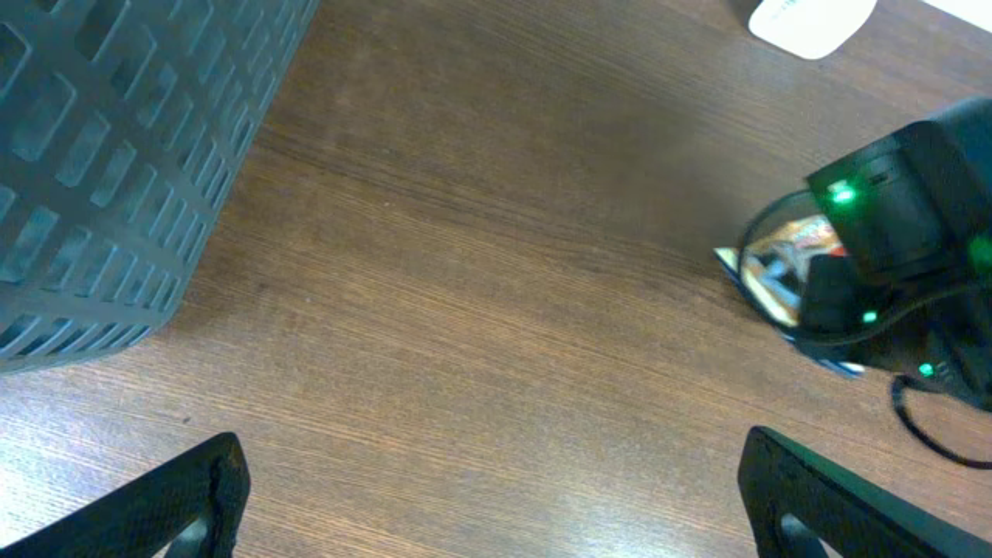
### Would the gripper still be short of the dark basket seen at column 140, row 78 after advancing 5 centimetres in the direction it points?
Yes.

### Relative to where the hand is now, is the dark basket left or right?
Left.

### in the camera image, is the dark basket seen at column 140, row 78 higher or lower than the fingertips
Higher.

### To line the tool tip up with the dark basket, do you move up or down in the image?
Up.

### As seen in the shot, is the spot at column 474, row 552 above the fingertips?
No.

